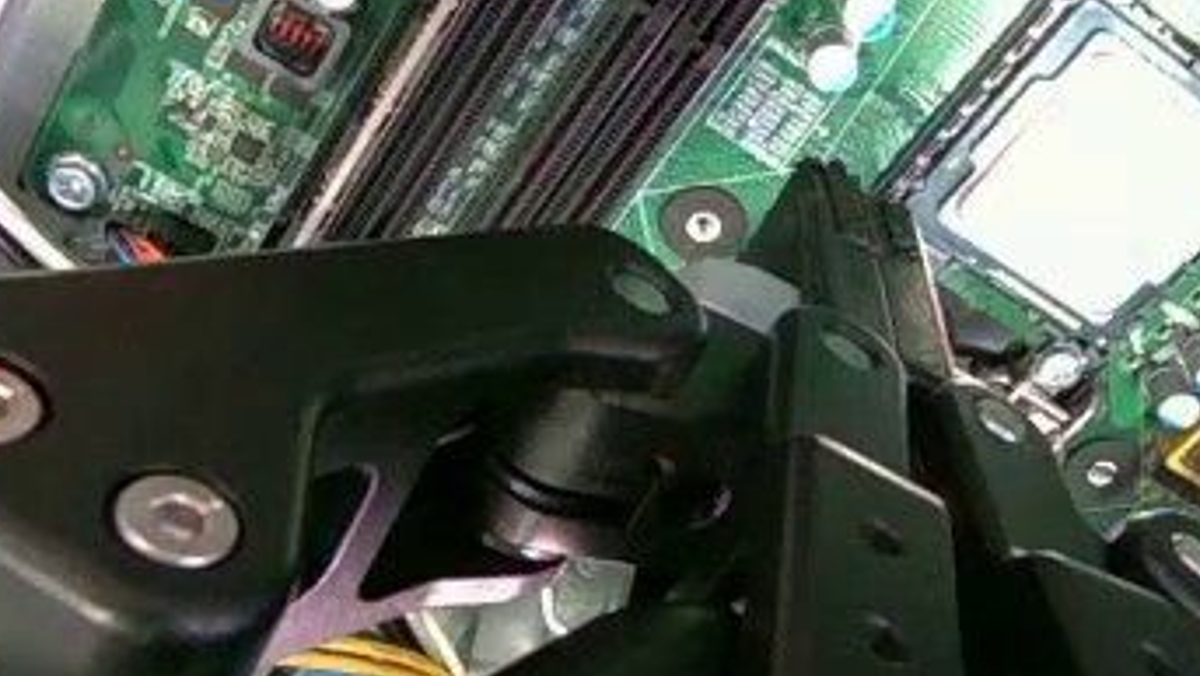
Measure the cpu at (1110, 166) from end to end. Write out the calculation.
Physical size ≈ 3.6 cm
Opposite edges: (1013, 281), (1190, 73)
Apparent size = √((1190 - 1013)² + (281 - 73)²) = 273 px
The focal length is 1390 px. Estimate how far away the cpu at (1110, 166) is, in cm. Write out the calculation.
Depth = focal length · physical size / apparent size = 1390 · 3.6 / 273 = 18.3 cm
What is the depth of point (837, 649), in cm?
8.0
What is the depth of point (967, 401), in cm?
12.7
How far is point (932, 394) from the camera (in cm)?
12.8
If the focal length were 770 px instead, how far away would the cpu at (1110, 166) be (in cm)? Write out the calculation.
Depth = focal length · physical size / apparent size = 770 · 3.6 / 273 = 10.2 cm
